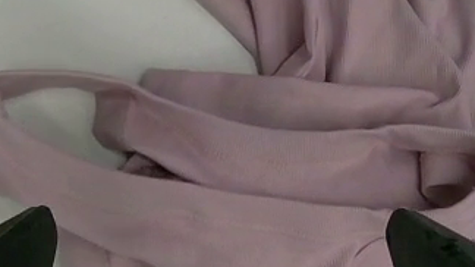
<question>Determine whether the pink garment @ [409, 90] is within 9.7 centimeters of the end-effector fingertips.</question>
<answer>No</answer>
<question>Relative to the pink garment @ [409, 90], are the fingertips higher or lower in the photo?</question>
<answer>Lower</answer>
